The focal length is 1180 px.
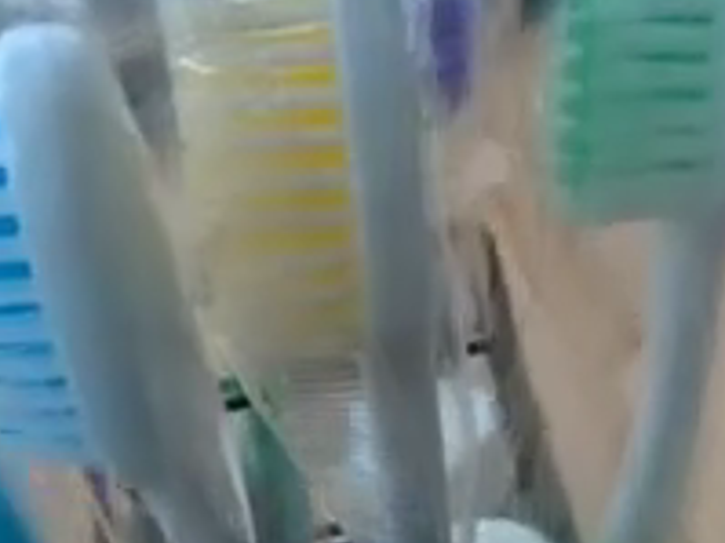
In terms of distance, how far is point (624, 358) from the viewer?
1.254ft

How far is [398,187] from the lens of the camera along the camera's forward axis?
9.7 centimetres

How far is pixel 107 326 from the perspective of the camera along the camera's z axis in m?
0.102

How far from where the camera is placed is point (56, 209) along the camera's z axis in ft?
0.324

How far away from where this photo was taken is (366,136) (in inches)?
3.75

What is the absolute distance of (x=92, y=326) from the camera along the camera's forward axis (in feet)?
0.333
